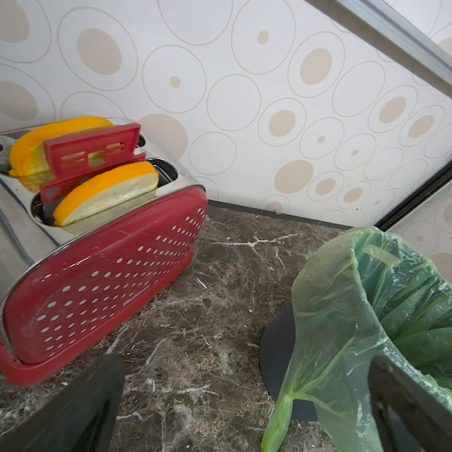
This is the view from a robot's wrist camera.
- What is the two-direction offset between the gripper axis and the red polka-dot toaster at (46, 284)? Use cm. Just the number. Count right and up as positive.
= -15.4, -4.0
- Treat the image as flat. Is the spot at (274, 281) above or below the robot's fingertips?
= above
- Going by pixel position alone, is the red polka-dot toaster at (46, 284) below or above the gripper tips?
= above
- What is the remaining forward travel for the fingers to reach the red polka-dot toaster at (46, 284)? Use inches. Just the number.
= 3.7
